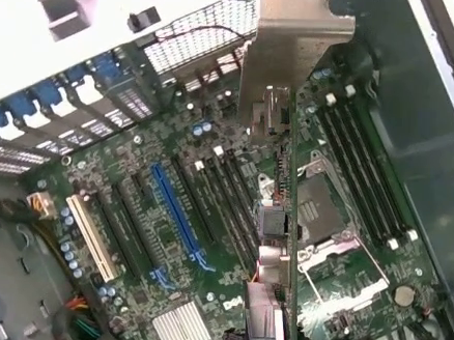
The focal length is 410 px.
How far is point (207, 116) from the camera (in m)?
0.39
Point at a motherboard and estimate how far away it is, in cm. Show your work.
Position in the image: (157, 204)
Endpoints: (101, 301), (388, 160)
Size in pixels = sqrt((388 - 101)^2 + (301 - 160)^2) = 320 px
True size ≈ 30.6 cm
Distance from the camera = focal length * true size / size in pixels = 410 * 30.6 / 320 = 39.2 cm
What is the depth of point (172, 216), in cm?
38.5
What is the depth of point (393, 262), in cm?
39.8
